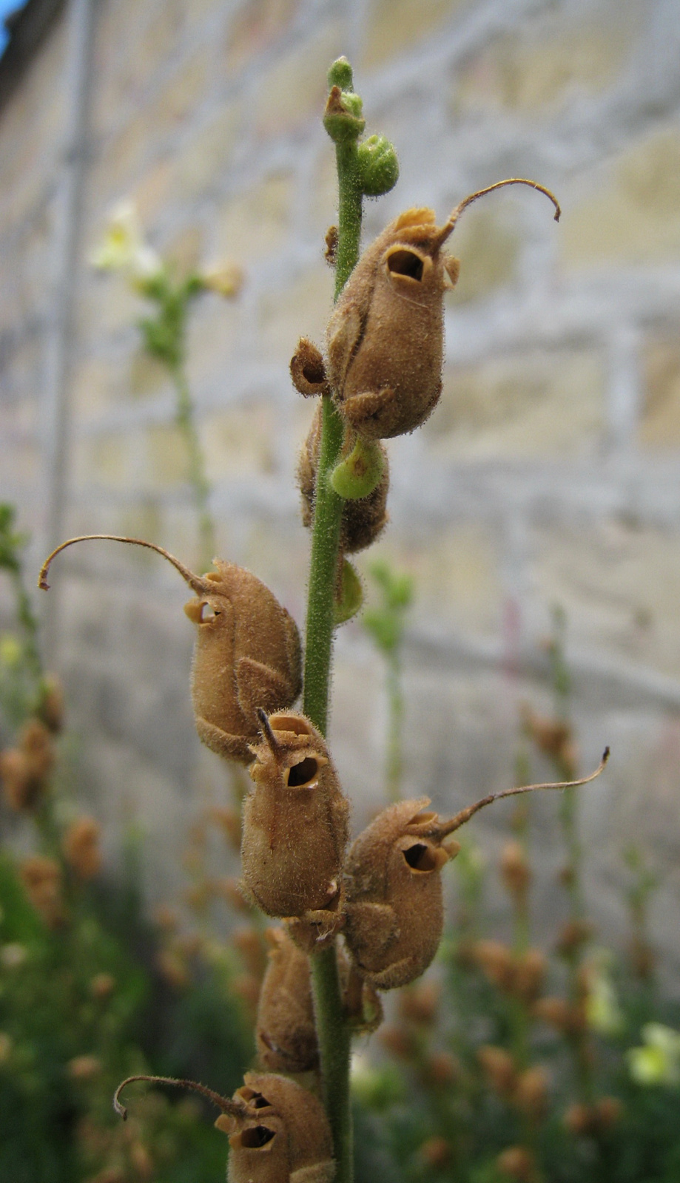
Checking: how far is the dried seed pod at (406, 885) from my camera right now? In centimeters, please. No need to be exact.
7 centimeters
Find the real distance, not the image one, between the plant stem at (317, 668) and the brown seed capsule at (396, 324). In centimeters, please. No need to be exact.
2 centimeters
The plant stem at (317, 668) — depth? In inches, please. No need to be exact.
3 inches
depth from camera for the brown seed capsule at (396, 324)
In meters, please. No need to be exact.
0.06 meters
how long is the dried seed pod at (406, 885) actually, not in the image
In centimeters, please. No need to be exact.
2 centimeters
